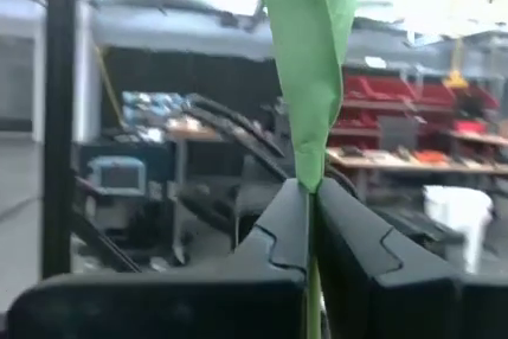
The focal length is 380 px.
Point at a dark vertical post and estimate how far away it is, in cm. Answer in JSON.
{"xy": [62, 90], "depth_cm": 52.9}
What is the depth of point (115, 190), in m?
2.456
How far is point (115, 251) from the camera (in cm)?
56.8
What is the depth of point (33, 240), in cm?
290.4
